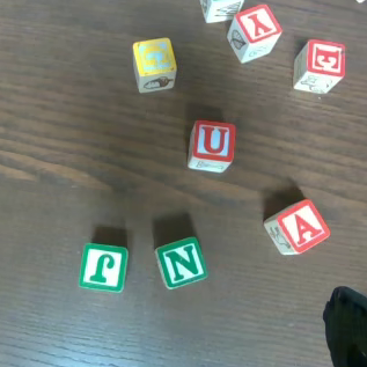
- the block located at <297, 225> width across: 40 millimeters
